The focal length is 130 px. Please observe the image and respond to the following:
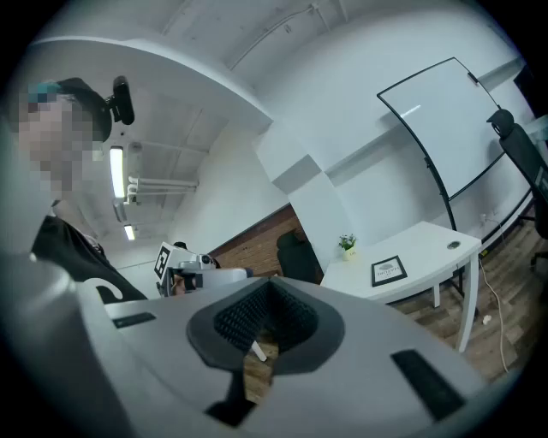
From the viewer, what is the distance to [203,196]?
7.389ft

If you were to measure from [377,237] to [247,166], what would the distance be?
162.9cm

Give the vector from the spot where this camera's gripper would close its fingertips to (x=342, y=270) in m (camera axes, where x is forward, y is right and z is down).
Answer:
(0.623, 0.449, 0.298)

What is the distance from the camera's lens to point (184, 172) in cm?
225.9

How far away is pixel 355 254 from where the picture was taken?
0.818m

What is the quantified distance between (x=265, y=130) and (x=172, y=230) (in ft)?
14.363

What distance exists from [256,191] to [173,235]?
3906mm

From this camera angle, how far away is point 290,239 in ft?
4.266

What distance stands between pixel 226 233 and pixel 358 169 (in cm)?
188.6

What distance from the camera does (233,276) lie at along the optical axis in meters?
0.153

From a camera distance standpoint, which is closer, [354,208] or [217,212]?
[354,208]

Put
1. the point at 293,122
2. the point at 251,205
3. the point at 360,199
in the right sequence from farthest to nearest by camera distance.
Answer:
1. the point at 251,205
2. the point at 293,122
3. the point at 360,199

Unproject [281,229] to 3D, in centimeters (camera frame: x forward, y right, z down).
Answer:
(154.6, 9.7, 17.0)

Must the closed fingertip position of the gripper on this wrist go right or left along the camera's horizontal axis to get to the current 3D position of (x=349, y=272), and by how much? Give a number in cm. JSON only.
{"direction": "right", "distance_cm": 46.0}

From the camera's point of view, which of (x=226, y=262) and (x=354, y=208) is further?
(x=226, y=262)

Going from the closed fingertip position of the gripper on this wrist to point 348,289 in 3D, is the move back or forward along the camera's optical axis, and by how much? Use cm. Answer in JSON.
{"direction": "forward", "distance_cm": 40.7}

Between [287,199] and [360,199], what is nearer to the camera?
[360,199]

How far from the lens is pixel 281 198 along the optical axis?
1359 millimetres

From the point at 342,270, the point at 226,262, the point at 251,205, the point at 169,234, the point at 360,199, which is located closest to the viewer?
the point at 342,270

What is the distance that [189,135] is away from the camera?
5.411 ft

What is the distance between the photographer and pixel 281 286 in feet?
0.315

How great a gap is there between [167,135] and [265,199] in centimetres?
182.7

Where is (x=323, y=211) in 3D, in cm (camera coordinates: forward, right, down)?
(105.6, 42.3, -3.3)

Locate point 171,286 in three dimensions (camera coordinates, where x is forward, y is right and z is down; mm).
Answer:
(156, -158, 110)

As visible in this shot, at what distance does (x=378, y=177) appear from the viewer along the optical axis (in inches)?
36.35

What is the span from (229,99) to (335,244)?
57.51 inches

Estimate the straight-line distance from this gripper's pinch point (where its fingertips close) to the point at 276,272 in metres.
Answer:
1.652
